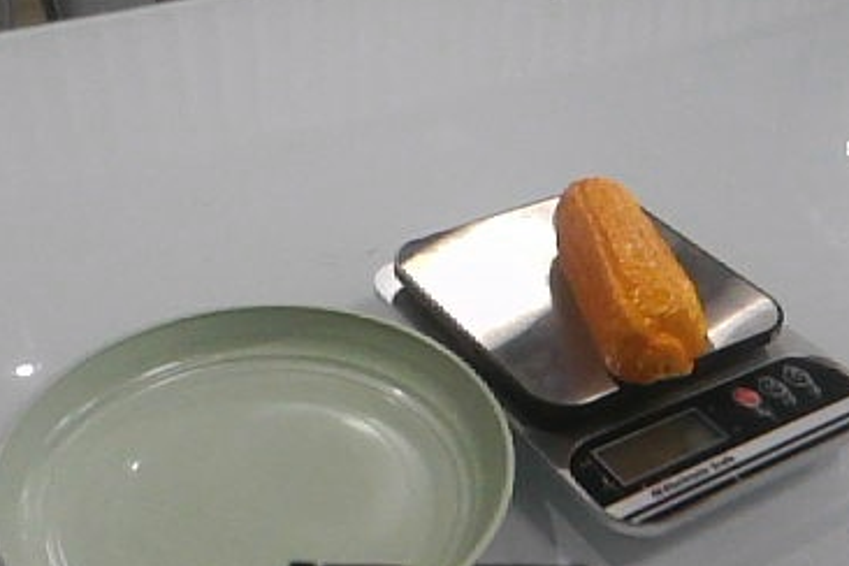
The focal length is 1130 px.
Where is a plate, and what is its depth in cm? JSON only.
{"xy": [230, 446], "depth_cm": 46.9}
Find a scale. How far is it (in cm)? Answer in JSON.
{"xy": [657, 453], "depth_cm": 44.8}
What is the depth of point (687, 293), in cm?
45.0
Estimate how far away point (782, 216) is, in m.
0.644
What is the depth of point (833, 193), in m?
0.666
